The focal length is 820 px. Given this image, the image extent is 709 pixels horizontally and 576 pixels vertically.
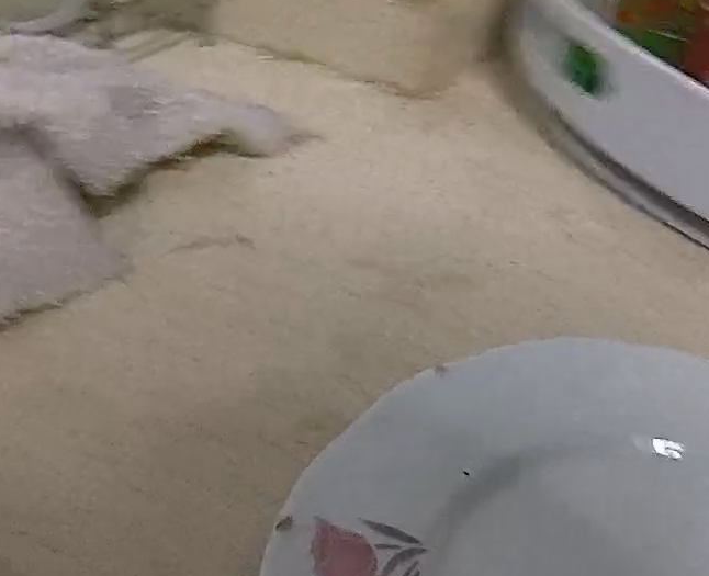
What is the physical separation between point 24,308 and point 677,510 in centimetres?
18.7

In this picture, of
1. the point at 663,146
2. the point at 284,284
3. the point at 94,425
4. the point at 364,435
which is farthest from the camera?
the point at 663,146

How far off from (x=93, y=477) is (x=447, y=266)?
128 mm

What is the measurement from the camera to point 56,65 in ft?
0.83

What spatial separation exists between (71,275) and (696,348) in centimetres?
19.4

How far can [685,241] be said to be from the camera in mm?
287

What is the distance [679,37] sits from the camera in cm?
27.2

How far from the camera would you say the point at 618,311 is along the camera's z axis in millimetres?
252

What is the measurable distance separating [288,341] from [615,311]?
104 mm

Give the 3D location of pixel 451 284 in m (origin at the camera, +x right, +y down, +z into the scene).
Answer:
(0.030, -0.001, 0.254)

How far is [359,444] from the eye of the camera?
0.17 m

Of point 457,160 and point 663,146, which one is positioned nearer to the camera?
point 663,146

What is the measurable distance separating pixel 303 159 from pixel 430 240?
6.4cm

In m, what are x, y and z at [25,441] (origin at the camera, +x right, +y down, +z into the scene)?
(-0.085, 0.036, 0.197)

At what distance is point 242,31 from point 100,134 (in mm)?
156

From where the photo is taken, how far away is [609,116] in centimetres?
29.1

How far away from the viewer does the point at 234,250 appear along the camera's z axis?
26.0 centimetres

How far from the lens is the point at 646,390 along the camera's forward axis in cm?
19.0

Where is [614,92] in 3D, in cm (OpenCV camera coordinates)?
(9.2, -7.4, 28.5)

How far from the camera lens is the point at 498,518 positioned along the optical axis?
16.9 cm

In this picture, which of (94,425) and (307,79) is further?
(307,79)

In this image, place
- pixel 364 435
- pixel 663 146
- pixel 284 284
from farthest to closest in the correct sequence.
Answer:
pixel 663 146
pixel 284 284
pixel 364 435

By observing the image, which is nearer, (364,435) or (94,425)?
(364,435)
